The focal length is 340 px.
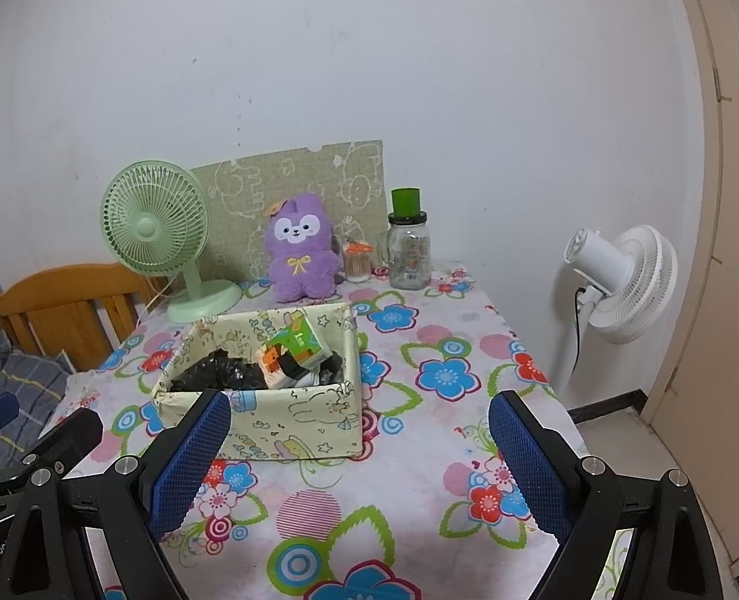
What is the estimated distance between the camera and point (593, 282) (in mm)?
646

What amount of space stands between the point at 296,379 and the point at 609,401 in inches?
52.15

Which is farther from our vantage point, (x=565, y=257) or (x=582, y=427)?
(x=582, y=427)

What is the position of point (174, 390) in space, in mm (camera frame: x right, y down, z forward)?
(-190, 89, 287)

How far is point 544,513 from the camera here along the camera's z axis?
0.068 meters

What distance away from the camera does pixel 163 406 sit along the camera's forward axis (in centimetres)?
26.4

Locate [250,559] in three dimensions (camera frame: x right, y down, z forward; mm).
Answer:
(-97, 217, 211)

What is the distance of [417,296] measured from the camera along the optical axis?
2.033 ft

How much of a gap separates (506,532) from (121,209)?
692 millimetres

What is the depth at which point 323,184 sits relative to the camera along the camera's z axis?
2.277ft

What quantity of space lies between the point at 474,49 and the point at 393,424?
0.741 meters

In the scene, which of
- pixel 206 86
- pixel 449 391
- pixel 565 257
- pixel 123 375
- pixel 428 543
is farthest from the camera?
pixel 565 257

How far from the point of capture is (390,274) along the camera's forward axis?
670mm

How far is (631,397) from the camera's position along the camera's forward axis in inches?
42.70

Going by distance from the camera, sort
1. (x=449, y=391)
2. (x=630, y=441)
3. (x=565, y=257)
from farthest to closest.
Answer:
(x=630, y=441) > (x=565, y=257) > (x=449, y=391)

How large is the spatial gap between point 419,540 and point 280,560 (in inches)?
4.52

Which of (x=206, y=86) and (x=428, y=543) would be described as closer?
(x=428, y=543)

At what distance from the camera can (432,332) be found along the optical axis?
0.509 meters

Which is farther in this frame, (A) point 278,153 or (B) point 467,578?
(A) point 278,153

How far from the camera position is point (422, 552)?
215 mm

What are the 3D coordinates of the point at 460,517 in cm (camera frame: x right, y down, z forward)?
(7.9, 18.5, 24.1)

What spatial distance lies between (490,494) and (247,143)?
738 millimetres

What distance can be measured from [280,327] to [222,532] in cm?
24.7
